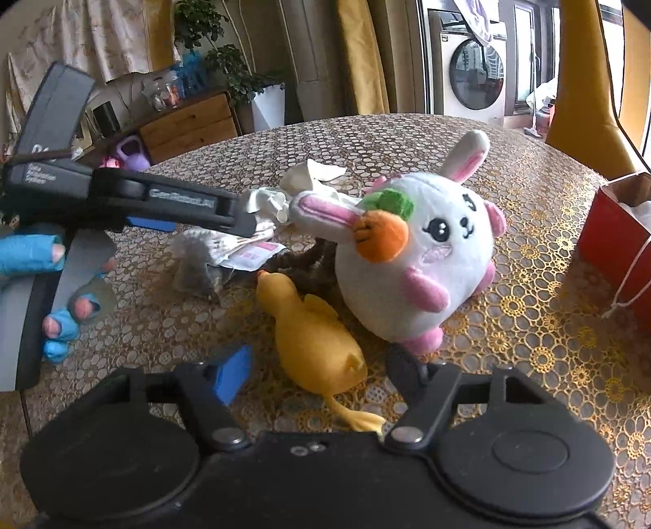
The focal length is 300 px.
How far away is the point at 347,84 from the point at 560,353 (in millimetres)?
1529

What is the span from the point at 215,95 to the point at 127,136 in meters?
0.533

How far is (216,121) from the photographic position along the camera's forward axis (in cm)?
136.4

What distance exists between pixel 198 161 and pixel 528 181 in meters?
0.507

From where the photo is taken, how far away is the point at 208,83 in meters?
1.400

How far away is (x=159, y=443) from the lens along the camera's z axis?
53mm

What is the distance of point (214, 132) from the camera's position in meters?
1.400

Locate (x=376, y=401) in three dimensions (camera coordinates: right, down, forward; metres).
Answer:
(0.031, 0.067, 0.154)

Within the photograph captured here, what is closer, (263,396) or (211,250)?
(263,396)

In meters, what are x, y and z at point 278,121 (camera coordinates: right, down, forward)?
(-0.233, -0.884, 1.533)

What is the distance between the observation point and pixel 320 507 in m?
0.042

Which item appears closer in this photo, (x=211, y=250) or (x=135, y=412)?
(x=135, y=412)

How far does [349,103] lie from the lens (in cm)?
136.9

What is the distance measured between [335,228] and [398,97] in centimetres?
150.7

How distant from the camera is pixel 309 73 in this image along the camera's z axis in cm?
132.7

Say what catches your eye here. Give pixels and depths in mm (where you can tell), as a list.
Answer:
- yellow duck [317, 346]: 149 mm
- red bag [610, 231]
- plush rabbit [419, 248]: 129 mm

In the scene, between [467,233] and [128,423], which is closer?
[128,423]

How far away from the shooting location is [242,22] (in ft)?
3.777
